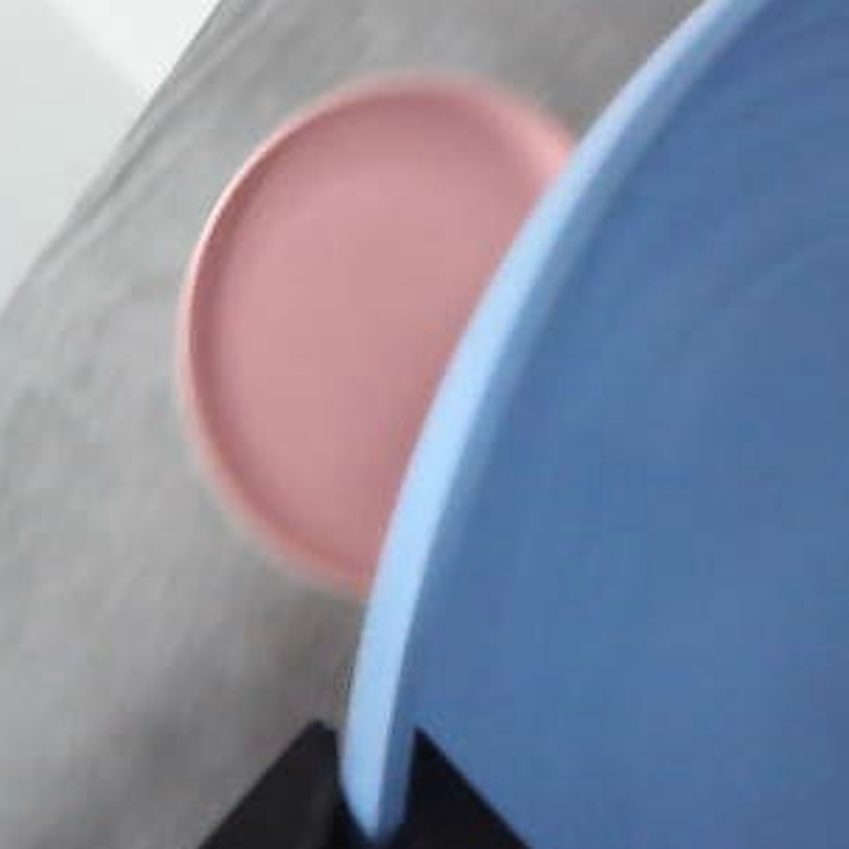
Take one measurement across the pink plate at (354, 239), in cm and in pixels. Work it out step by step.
Real size ~ 17.7 cm
Edge pixels: (238, 512), (438, 77)
Size in the image = sqrt((438 - 238)**2 + (512 - 77)**2) = 479 px
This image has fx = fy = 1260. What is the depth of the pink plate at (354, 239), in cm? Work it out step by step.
Depth = focal length * real size / size in the image = 1260 * 17.7 / 479 = 46.6 cm
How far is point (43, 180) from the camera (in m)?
1.658
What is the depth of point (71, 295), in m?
0.873
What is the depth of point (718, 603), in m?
0.157
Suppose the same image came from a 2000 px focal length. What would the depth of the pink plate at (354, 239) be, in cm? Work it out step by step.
Depth = focal length * real size / size in the image = 2000 * 17.7 / 479 = 73.9 cm
